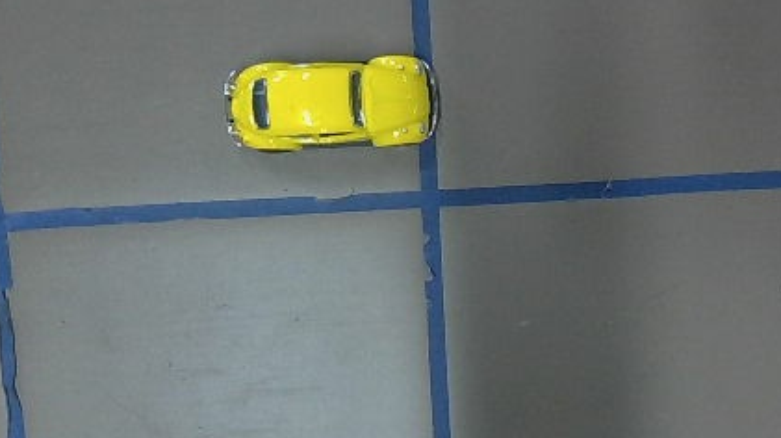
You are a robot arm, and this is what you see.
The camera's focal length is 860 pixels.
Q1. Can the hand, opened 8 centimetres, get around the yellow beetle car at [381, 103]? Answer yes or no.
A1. yes

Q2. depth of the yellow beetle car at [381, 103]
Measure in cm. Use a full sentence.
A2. The yellow beetle car at [381, 103] appears at a camera distance of 44.6 centimetres.

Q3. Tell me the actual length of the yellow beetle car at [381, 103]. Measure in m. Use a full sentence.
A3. The longest side of the yellow beetle car at [381, 103] is approximately 0.111 metres.

